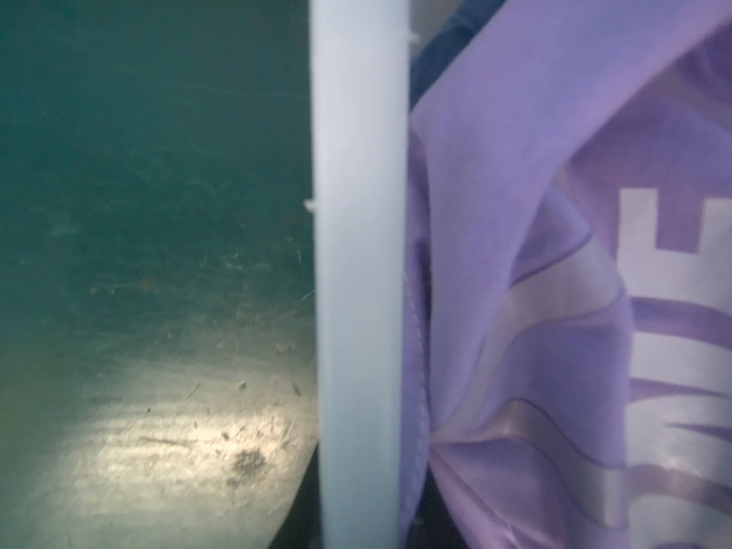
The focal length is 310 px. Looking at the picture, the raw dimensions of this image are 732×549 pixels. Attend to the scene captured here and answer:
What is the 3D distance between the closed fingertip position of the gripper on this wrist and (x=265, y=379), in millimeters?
77

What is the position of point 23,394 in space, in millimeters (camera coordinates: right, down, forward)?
(-162, 53, 144)

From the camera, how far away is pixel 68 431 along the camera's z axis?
0.492 ft

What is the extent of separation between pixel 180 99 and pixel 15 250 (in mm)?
97

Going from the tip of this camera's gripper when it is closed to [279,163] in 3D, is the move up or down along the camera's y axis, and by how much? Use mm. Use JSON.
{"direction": "up", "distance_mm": 93}

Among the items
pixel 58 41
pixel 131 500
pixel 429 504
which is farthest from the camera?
pixel 131 500

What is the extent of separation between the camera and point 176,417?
156 mm

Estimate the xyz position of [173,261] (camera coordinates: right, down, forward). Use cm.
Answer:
(-9.0, -0.6, 14.0)

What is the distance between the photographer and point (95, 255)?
0.14m

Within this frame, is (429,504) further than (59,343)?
No

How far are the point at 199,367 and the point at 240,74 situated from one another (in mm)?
129

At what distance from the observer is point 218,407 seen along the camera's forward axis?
0.16m

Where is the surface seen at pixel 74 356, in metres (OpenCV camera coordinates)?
(-0.138, 0.036, 0.143)

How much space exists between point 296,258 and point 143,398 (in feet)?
0.33

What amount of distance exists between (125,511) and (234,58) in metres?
0.22

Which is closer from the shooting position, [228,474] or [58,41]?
[58,41]

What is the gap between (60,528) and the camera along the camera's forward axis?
6.28 inches

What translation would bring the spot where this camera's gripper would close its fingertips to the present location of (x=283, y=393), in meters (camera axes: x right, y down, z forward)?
(-0.038, 0.011, 0.063)

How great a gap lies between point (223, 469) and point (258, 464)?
0.02 metres

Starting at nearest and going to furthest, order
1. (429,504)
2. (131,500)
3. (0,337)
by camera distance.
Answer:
(429,504) → (0,337) → (131,500)

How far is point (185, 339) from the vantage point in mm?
148

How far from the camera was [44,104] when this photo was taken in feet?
0.40

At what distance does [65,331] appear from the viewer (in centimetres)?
14.0

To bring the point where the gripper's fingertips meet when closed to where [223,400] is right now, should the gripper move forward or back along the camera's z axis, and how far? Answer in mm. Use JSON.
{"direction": "forward", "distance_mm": 60}

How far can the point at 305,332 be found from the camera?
0.509 ft

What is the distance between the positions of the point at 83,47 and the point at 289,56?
3.32 inches

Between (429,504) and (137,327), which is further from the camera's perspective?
(137,327)
